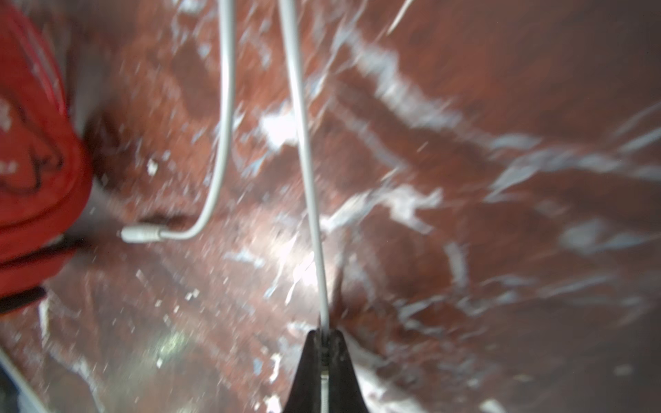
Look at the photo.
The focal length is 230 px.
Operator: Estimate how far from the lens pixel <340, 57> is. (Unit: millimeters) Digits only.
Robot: 78
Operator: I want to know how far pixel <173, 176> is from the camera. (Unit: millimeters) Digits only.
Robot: 114
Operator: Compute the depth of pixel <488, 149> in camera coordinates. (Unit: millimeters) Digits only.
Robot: 68
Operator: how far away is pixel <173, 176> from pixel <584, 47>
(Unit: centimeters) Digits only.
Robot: 15.0
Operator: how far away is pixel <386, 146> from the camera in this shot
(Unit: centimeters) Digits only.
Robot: 7.7
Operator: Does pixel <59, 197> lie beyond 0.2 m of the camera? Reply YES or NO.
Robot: NO
